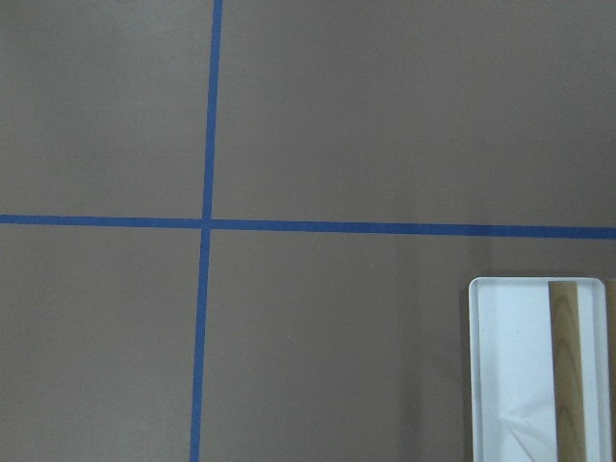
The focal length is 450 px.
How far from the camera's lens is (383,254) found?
414mm

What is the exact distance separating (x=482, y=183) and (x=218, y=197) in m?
0.253

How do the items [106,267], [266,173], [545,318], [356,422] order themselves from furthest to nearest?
1. [106,267]
2. [266,173]
3. [356,422]
4. [545,318]

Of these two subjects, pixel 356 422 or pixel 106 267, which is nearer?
pixel 356 422

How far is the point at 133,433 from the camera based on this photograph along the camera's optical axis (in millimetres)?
452

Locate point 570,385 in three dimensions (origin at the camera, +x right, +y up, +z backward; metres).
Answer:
(0.149, -0.087, -0.255)

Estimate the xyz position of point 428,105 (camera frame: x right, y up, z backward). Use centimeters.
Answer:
(11.2, 11.9, -41.6)

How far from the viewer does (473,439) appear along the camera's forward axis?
38.2 centimetres

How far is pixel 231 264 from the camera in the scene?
0.444m

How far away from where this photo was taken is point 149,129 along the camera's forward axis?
475 mm

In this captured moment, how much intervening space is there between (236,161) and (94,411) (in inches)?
11.72

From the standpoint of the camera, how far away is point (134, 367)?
0.458m

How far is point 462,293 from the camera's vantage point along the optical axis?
1.302ft

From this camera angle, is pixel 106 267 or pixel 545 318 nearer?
pixel 545 318

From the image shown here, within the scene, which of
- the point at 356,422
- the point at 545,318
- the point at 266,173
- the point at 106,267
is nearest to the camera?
the point at 545,318

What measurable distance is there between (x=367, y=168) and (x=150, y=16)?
0.294 m

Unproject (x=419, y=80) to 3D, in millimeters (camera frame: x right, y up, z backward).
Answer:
(104, 144, -419)

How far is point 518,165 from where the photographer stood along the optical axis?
39.5 cm

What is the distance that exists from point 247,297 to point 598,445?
1.066 feet

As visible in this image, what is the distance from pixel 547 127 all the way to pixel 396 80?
0.140 m

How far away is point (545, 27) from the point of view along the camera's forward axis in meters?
0.399

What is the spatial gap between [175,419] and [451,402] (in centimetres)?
26.5
